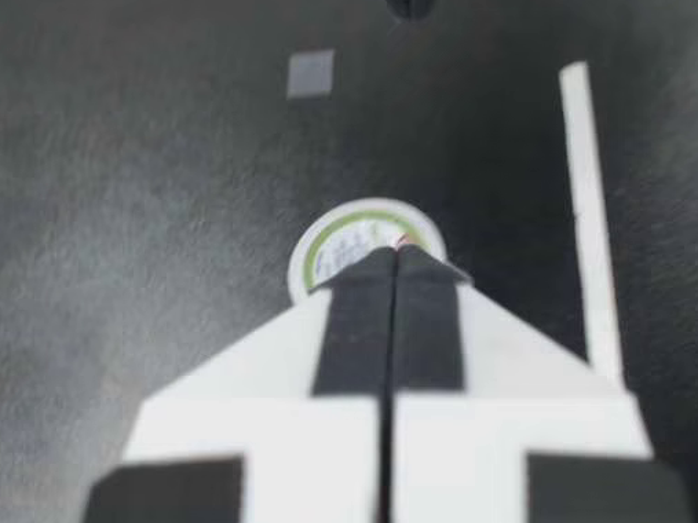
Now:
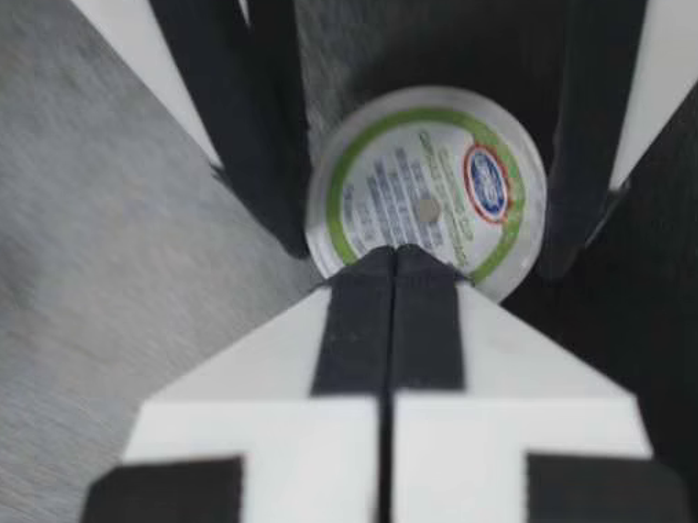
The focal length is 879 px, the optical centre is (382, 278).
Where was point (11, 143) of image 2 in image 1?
[95, 251]
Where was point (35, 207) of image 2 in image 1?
[108, 293]
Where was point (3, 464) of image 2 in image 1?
[69, 473]
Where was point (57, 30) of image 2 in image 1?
[133, 176]
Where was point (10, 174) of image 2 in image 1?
[92, 271]
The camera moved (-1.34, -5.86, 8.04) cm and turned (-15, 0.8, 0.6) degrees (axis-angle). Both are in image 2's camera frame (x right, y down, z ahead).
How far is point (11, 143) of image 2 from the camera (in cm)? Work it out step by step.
In image 1: (95, 251)
Lens distortion: small
Corrected for the turn = (95, 251) rotated by (15, -0.8, -0.6) degrees = (67, 16)
Disparity in y = 16 - 143 = -127 px
Pixels from centre = 16 - 278 = -262 px
Depth = (focal length · move down - pixels from centre · move ahead) / disparity = (879 · (-5.86) - (-262) · 8.04) / (-127) = (-5150.94 - (-2106.48)) / (-127) = -3044.46 / (-127) = 24.0 cm
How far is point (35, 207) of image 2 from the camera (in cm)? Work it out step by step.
In image 1: (108, 293)
Lens distortion: small
Corrected for the turn = (108, 293) rotated by (15, -0.8, -0.6) degrees = (85, 61)
Disparity in y = 61 - 207 = -146 px
Pixels from centre = 61 - 278 = -217 px
Depth = (focal length · move down - pixels from centre · move ahead) / disparity = (879 · (-5.86) - (-217) · 8.04) / (-146) = (-5150.94 - (-1744.68)) / (-146) = -3406.26 / (-146) = 23.3 cm
